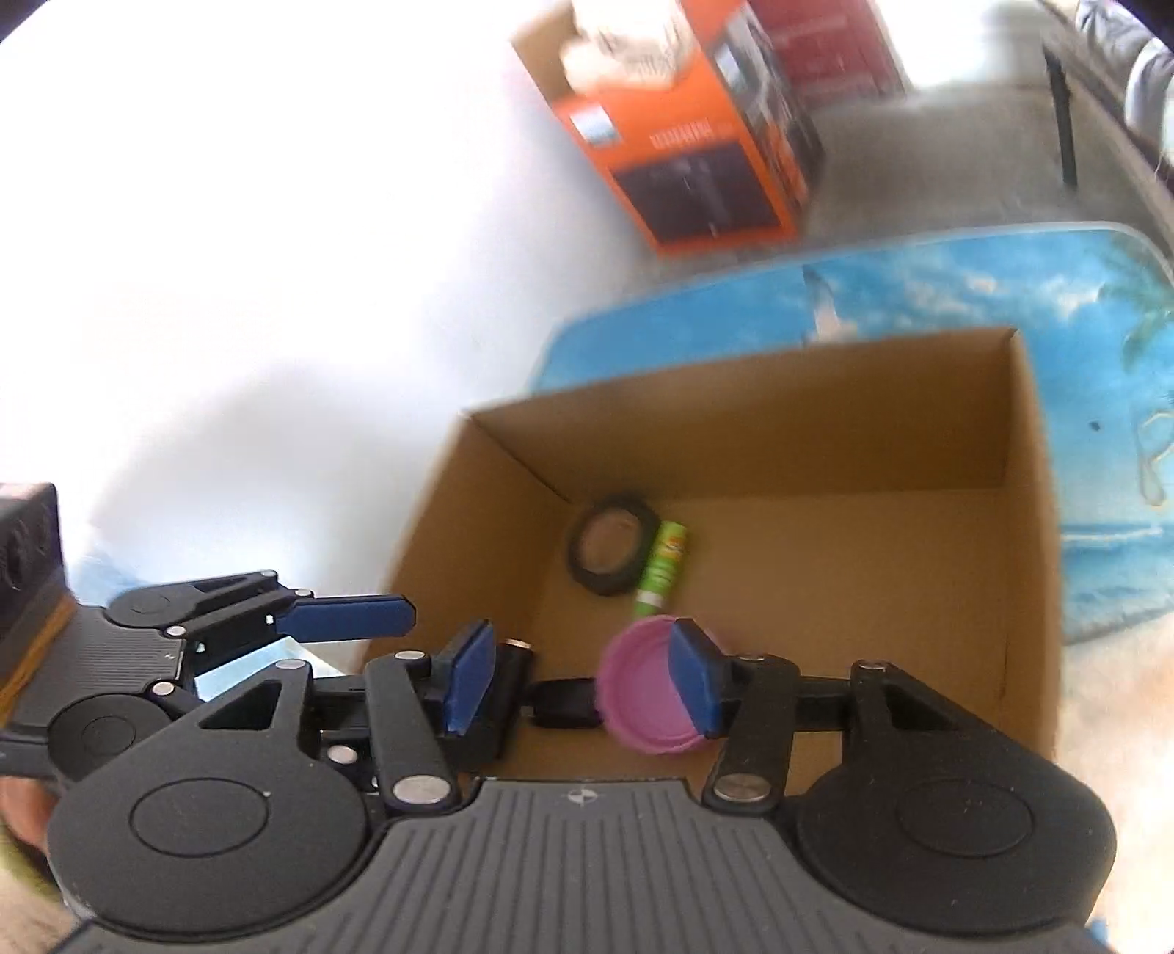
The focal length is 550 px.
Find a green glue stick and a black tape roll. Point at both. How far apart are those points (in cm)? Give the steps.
Green glue stick: pixel (662, 568), depth ≈ 30.9 cm
Black tape roll: pixel (613, 538), depth ≈ 34.3 cm
Gap in the image plane ≈ 3.0 cm
Depth gap = 34.3 − 30.9 = 3.4 cm
Distance = √(gap in the image plane² + depth gap²) = √(3.0² + 3.4²) = 4.5 cm
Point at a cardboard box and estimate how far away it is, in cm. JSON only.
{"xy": [711, 160], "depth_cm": 99.5}
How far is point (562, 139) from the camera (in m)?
1.174
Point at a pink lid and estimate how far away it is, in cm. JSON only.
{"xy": [637, 700], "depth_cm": 27.5}
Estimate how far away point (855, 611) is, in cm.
24.4
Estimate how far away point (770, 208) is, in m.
1.052
